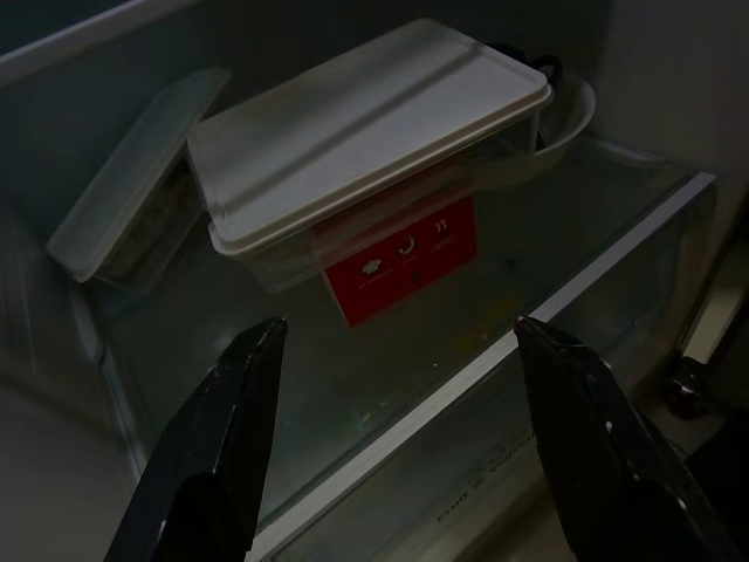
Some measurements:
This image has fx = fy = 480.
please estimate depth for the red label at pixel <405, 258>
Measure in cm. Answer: 31.2 cm
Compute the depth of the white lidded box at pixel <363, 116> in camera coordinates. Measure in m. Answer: 0.286 m
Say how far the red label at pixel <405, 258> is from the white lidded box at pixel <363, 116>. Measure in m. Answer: 0.092 m
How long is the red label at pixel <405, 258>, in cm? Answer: 10.7 cm
